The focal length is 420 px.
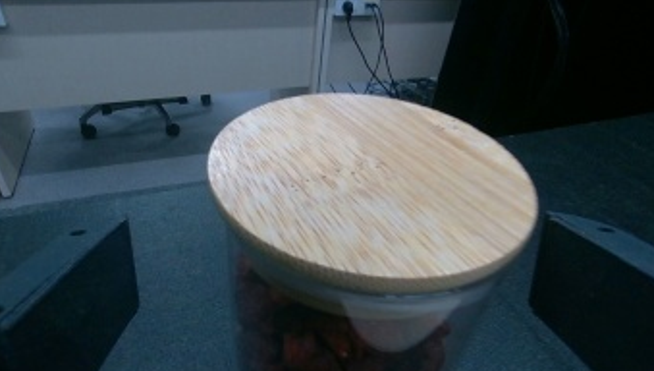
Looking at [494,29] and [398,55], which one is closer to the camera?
[494,29]

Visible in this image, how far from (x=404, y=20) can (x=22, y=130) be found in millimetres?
1620

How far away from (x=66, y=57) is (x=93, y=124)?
660 millimetres

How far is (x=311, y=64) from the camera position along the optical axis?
1.643m

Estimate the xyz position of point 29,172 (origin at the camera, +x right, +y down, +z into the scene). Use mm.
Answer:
(-1164, -50, 1558)

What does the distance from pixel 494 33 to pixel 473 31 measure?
2.81 inches

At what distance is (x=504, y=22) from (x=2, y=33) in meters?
1.476

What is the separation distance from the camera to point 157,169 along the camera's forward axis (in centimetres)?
168.1

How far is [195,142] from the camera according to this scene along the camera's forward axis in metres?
1.882

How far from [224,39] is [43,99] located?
2.129ft

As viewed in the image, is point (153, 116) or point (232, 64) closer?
point (232, 64)

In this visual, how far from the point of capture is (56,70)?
1.326m

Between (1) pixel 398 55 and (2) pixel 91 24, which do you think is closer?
(2) pixel 91 24

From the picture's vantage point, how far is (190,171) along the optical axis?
169.2 cm

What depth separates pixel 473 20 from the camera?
1266 millimetres

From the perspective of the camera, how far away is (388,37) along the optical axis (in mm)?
1692

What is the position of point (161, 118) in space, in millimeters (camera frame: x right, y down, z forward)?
(-821, -329, 2023)

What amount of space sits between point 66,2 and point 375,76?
1131mm

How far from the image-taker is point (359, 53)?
168.4cm

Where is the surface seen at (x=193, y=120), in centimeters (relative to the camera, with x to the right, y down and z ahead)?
(-66.2, -32.0, 204.6)

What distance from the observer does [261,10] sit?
4.810ft
